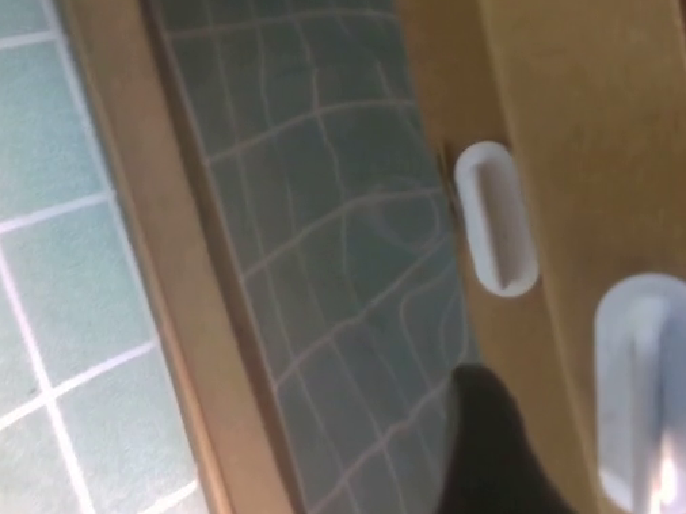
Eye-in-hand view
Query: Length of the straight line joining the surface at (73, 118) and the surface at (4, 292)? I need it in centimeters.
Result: 5.7 cm
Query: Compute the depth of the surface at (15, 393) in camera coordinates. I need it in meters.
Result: 0.204 m
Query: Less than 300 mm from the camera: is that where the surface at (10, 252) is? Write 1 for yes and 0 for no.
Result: 1
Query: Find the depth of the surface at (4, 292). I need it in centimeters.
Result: 20.7 cm
